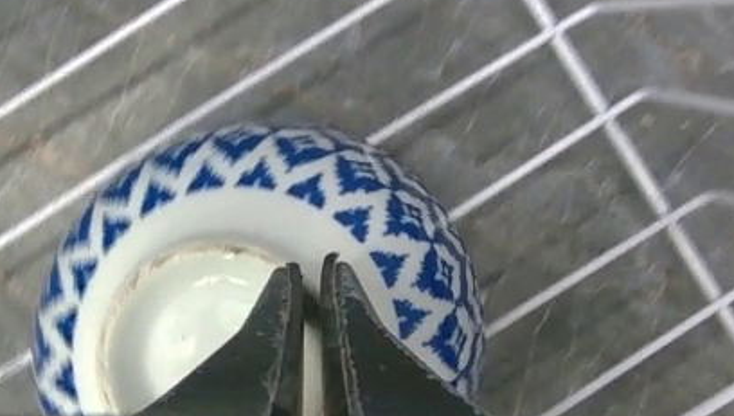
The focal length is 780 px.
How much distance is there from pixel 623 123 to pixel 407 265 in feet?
0.340

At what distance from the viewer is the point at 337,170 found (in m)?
0.176

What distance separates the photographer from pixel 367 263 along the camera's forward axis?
16.6 cm

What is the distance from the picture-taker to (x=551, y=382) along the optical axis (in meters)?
0.241

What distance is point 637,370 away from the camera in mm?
243

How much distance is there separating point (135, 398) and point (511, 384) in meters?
0.125

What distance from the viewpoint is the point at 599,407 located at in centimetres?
24.3

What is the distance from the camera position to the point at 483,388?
240 millimetres

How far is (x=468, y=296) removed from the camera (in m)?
0.190

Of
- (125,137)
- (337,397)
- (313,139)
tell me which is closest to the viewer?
(337,397)

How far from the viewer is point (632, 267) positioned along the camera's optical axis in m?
0.242

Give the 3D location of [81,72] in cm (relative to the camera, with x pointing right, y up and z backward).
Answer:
(-8.5, 4.0, -22.6)

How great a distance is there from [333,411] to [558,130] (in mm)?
171

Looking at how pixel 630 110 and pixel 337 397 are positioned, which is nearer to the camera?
pixel 337 397

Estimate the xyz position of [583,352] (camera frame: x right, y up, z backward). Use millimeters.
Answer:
(66, -44, -242)

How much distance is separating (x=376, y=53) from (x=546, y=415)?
0.121 metres

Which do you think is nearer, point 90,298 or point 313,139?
point 90,298

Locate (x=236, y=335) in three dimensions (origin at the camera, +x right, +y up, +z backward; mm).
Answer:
(-18, -17, -104)

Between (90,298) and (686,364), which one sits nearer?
(90,298)

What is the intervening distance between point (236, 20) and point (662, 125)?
0.436 feet

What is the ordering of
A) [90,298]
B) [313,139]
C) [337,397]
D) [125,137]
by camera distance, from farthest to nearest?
[125,137] → [313,139] → [90,298] → [337,397]

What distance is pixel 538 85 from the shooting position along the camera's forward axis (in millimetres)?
238

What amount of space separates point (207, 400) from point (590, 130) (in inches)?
7.23
